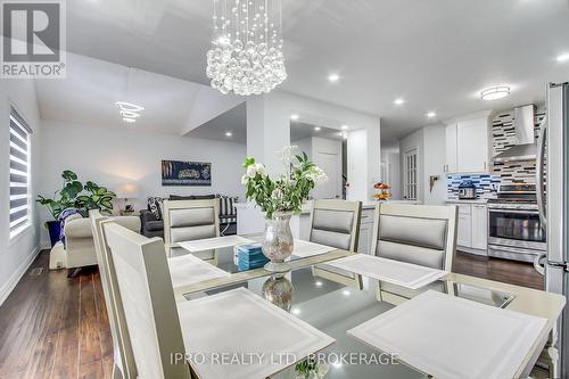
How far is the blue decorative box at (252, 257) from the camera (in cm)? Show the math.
Endpoints: (236, 259), (268, 259)
Actual span: about 16.5 cm
Span in the image = 268 - 236 = 32 px
Focal length: about 260 px
Depth = focal length * actual span / span in the image = 260 * 16.5 / 32 = 134.1 cm
